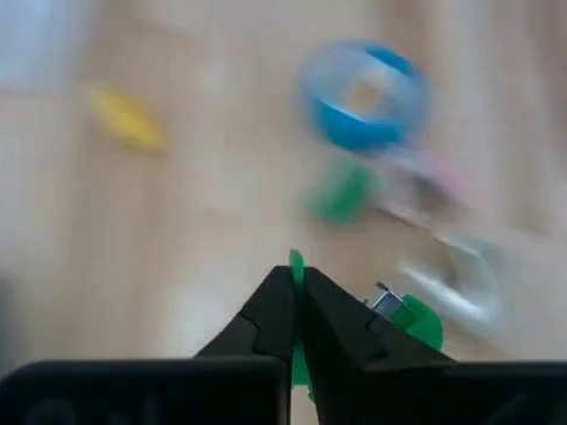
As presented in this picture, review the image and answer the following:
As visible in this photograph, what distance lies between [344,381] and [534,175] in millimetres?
222

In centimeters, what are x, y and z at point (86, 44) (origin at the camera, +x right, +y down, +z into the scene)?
(-15.9, -13.6, 30.0)

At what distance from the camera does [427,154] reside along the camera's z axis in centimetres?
24.3

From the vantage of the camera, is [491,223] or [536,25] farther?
[536,25]

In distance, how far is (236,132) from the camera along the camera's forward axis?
263 millimetres

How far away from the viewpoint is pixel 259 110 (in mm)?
266

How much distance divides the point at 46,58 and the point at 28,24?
4.4 cm

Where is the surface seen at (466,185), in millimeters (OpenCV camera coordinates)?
(109, -16, 235)

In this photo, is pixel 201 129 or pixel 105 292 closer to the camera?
pixel 105 292

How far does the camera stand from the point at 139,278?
24.1 centimetres

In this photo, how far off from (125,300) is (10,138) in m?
0.165

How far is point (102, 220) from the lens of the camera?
256 mm

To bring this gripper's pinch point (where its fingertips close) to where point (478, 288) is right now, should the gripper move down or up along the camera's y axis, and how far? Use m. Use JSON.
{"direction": "down", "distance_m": 0.023}

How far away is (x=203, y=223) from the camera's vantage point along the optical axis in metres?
0.247

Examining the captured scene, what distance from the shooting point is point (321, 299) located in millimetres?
83

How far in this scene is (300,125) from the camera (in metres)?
0.259

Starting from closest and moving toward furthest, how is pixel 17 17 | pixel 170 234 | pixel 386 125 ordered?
pixel 386 125 → pixel 170 234 → pixel 17 17

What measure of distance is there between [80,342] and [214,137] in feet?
0.524

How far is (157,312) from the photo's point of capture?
0.234 m

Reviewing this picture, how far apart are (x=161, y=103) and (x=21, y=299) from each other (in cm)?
16.6

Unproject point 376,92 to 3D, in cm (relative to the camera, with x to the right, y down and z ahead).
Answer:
(6.2, -8.0, 26.0)

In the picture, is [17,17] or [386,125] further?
[17,17]

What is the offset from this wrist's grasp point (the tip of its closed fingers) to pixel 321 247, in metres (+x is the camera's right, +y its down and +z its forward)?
(0.019, 0.001, 0.125)

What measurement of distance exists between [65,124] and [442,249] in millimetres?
278

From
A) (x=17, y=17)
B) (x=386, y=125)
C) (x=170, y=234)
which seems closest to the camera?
(x=386, y=125)

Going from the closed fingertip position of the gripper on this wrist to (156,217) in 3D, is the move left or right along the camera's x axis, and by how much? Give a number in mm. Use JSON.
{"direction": "left", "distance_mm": 89}

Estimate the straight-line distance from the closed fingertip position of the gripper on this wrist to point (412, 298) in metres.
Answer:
0.133
